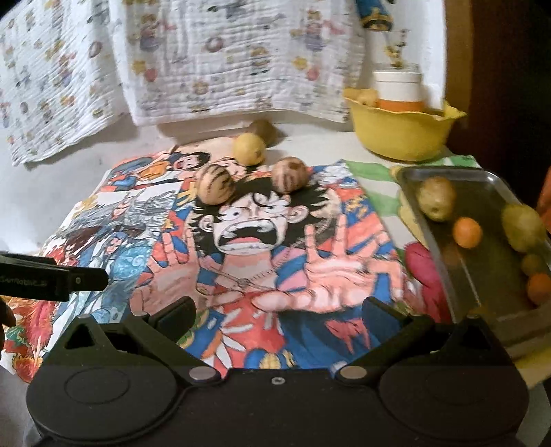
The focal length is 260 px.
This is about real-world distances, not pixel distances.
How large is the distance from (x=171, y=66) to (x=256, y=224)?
357 millimetres

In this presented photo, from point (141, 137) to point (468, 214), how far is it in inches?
25.06

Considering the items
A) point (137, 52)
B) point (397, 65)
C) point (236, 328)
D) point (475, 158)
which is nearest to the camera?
point (236, 328)

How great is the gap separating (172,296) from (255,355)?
9.8 centimetres

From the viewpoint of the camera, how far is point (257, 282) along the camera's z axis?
0.23 meters

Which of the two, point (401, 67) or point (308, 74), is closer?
point (401, 67)

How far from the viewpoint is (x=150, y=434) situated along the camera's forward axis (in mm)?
33

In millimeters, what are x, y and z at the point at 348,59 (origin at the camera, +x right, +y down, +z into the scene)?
(129, -326, 375)

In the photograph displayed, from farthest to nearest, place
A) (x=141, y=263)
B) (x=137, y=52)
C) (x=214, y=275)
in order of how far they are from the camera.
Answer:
1. (x=137, y=52)
2. (x=141, y=263)
3. (x=214, y=275)

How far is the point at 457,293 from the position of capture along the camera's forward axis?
7.59 inches

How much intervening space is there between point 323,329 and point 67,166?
74.3 cm

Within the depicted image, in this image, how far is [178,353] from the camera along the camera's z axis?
0.06 metres

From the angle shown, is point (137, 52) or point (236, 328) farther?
point (137, 52)

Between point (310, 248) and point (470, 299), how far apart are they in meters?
0.17

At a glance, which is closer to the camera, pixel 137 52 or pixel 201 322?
pixel 201 322

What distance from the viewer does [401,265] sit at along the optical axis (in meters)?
0.20

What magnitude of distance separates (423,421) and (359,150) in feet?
1.50

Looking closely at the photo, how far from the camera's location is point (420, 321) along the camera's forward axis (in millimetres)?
79

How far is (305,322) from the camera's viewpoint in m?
0.19

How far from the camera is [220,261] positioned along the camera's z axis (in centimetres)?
25.6

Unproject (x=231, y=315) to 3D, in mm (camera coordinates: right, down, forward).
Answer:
(-39, 65, 203)

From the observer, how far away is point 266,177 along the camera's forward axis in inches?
14.99

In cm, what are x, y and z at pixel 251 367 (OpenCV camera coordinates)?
(-2.0, 9.5, 16.9)
